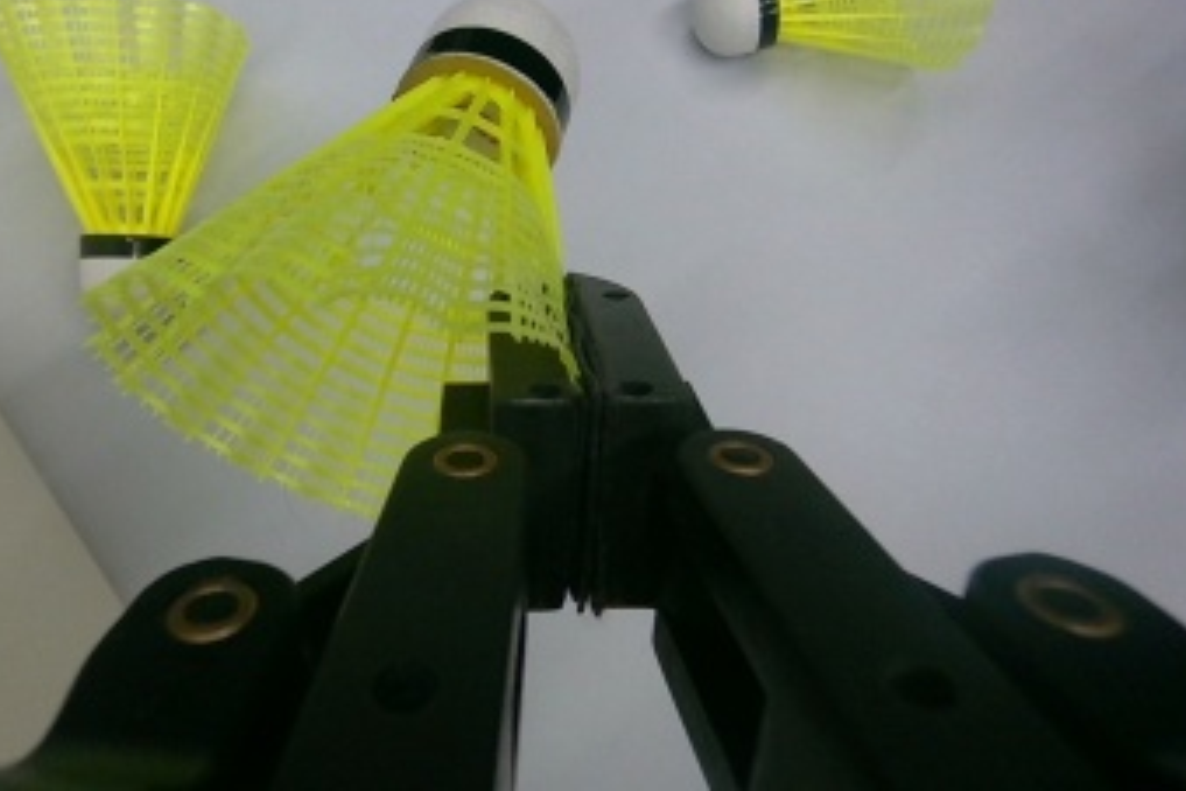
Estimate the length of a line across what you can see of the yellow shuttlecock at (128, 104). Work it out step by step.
True size ≈ 5.5 cm
Edge pixels: (42, 139), (244, 60)
Size in pixels = √((244 − 42)² + (139 − 60)²) = 217 px
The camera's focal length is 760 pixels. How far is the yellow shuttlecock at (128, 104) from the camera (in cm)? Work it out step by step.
Distance = focal length × true size / size in pixels = 760 × 5.5 / 217 = 19.3 cm
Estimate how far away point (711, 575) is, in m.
0.069
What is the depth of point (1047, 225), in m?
0.264
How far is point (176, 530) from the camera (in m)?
0.208
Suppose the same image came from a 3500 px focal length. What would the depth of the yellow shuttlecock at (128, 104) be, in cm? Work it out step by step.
Distance = focal length × true size / size in pixels = 3500 × 5.5 / 217 = 88.7 cm
